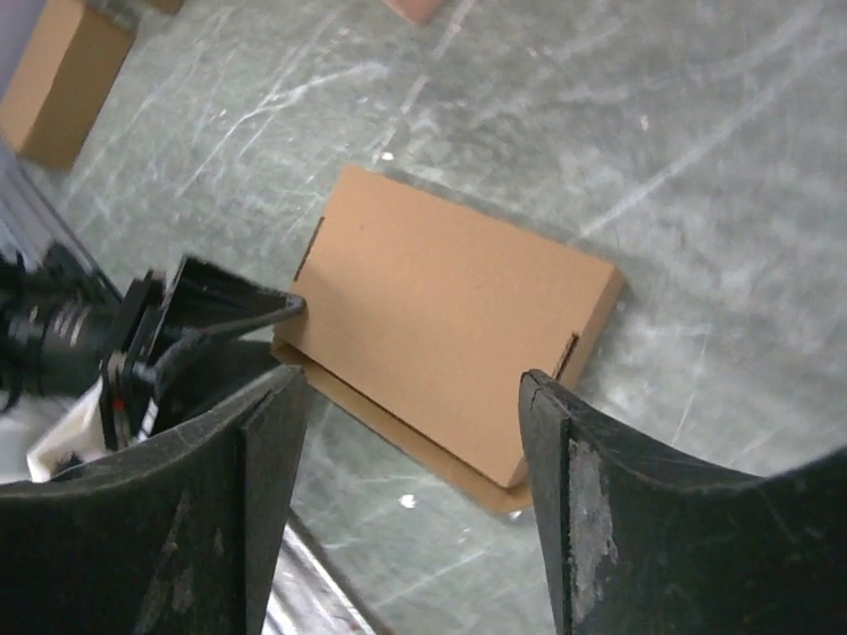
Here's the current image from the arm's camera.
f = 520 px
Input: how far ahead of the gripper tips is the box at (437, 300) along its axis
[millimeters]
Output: about 121mm
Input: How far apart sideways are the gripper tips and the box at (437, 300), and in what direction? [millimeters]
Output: 5mm right
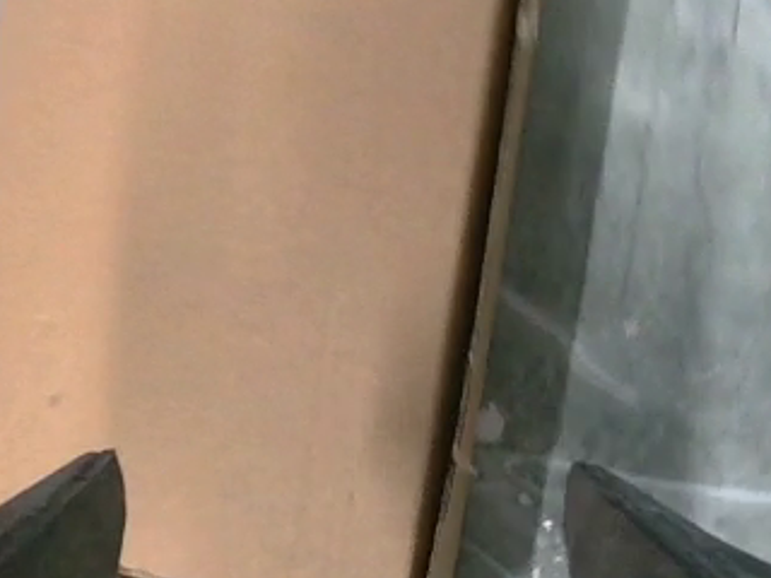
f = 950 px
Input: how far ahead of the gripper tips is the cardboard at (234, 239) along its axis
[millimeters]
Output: about 72mm
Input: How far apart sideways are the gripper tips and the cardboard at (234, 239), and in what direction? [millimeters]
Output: 28mm left
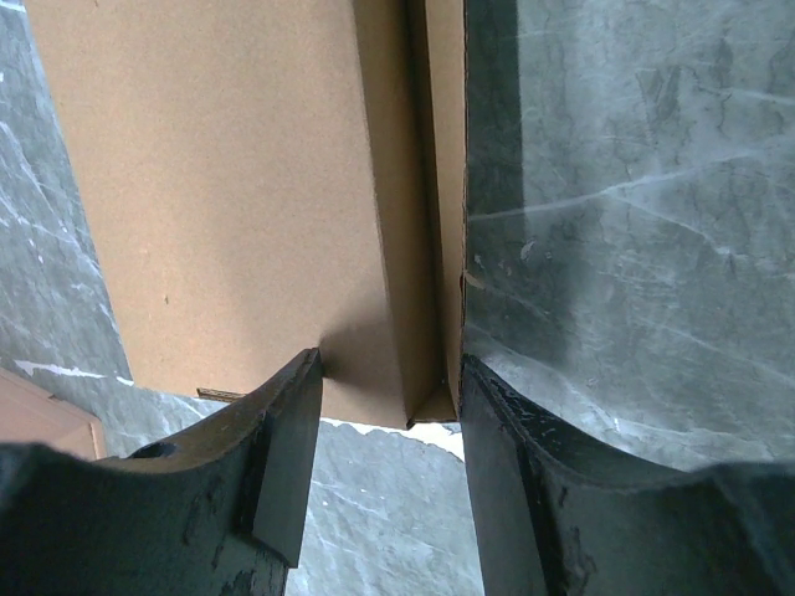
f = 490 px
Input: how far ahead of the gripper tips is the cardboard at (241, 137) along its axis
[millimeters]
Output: about 44mm
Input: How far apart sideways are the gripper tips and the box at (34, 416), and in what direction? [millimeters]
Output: 223mm left
